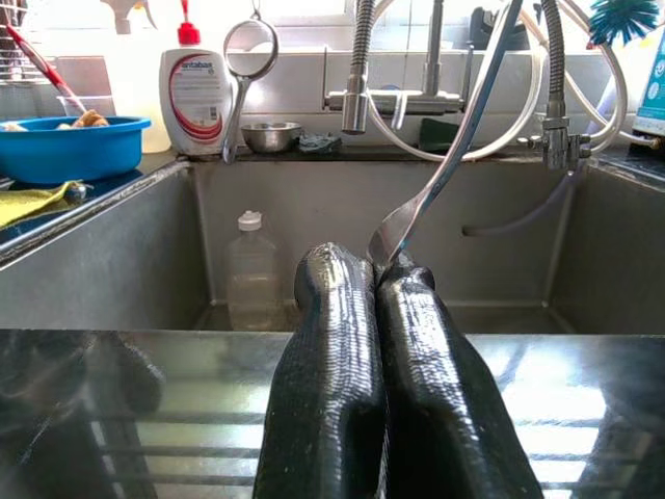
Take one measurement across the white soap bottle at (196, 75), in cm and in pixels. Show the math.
True span ≈ 15.4 cm
Endpoints: (196, 28), (196, 156)
Span in pixels = 156 - 28 = 128 px
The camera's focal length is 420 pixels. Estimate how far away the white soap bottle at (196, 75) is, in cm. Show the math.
Distance = focal length · true span / span in pixels = 420 · 15.4 / 128 = 50.5 cm
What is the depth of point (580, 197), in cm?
54.6
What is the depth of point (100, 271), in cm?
35.0
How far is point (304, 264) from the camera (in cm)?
9.1
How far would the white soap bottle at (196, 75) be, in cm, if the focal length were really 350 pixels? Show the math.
Distance = focal length · true span / span in pixels = 350 · 15.4 / 128 = 42.1 cm
